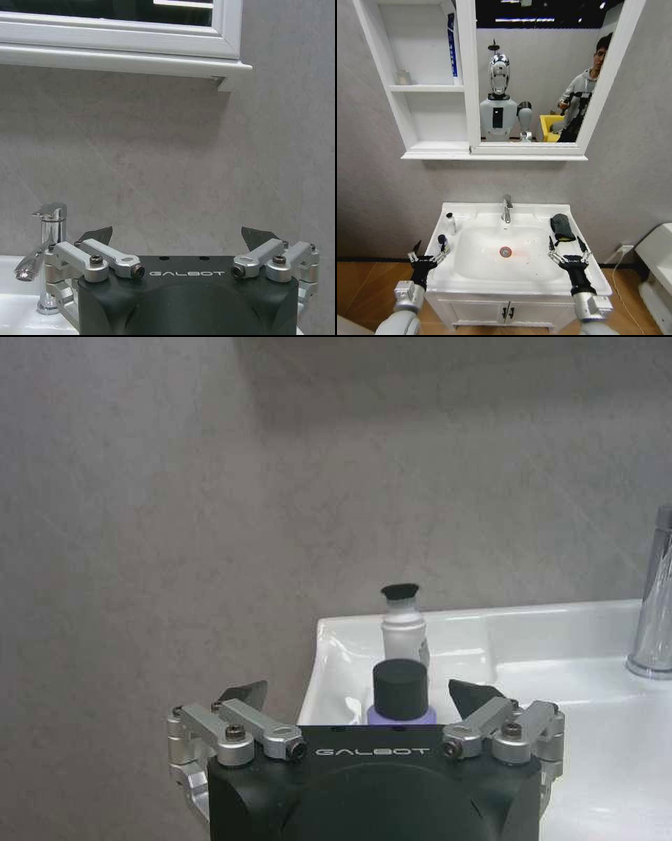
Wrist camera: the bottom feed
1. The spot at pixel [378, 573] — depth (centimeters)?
around 53.9 centimetres
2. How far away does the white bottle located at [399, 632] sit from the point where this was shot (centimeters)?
around 35.5 centimetres
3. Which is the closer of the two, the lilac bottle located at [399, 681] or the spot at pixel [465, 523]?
the lilac bottle located at [399, 681]
